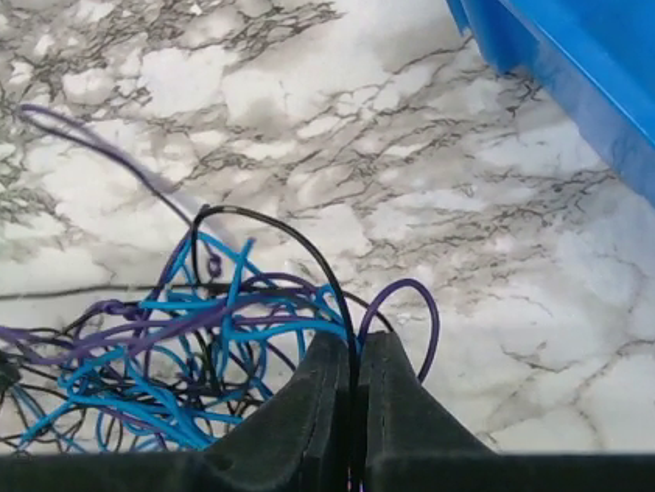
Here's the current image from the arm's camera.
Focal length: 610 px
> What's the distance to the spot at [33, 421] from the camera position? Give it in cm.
~36.9 centimetres
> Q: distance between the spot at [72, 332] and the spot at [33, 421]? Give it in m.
~0.056 metres
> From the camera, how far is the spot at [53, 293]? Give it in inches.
~15.0 inches
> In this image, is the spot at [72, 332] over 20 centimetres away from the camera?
Yes
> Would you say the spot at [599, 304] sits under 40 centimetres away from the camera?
Yes
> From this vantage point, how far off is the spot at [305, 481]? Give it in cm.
~6.3 centimetres
